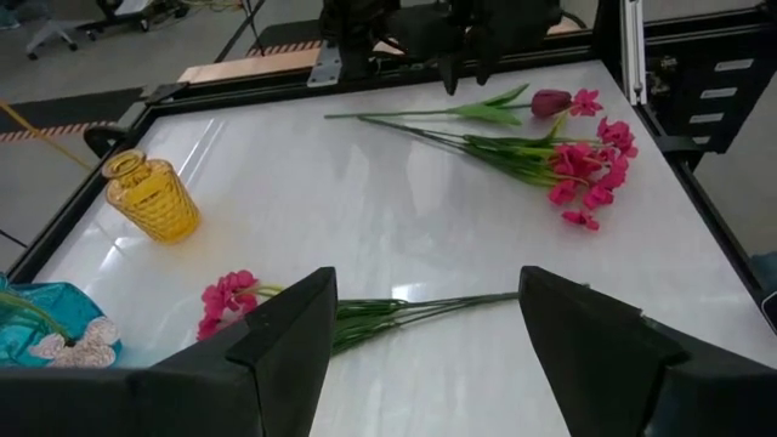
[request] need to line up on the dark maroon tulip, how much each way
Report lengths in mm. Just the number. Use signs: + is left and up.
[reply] -183, +31
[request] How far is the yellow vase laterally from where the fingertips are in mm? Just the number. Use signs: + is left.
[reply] +275
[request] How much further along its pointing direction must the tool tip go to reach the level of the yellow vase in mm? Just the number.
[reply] 310
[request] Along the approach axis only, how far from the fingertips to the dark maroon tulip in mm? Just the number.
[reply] 403
